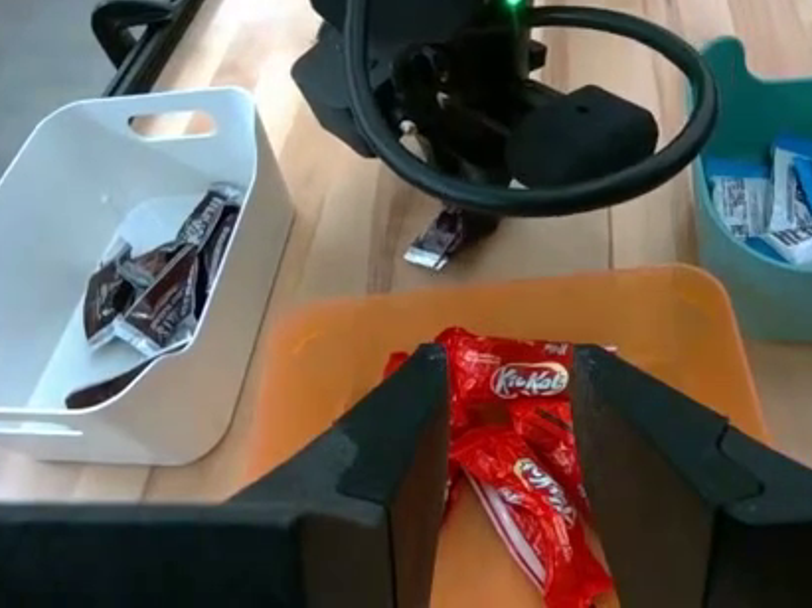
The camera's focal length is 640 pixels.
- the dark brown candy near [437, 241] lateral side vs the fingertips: left
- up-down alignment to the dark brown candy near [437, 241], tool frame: 5.7 cm down
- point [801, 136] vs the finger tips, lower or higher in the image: higher
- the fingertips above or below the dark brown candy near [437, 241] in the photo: below
